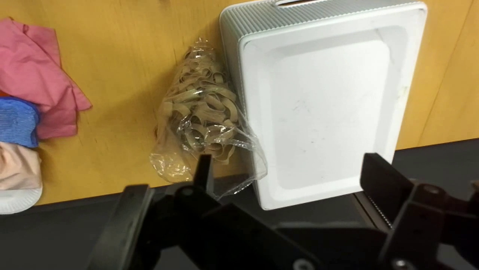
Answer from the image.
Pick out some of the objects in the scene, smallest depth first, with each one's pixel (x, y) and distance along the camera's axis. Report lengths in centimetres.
1. bag of rubber bands: [200, 113], 39.5 cm
2. white plastic bin: [322, 85], 42.5 cm
3. pink cloth: [31, 71], 47.1 cm
4. blue cloth: [19, 118], 47.2 cm
5. peach cloth: [20, 167], 52.9 cm
6. white plate: [15, 201], 65.4 cm

